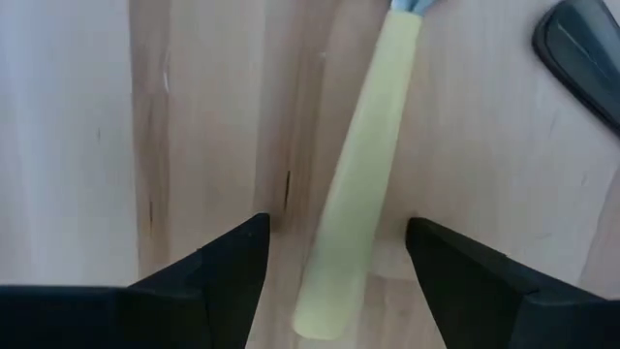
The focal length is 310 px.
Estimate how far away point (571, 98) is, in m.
0.086
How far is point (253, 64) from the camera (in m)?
0.091
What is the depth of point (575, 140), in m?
0.088
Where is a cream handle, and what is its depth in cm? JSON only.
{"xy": [330, 300], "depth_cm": 10.1}
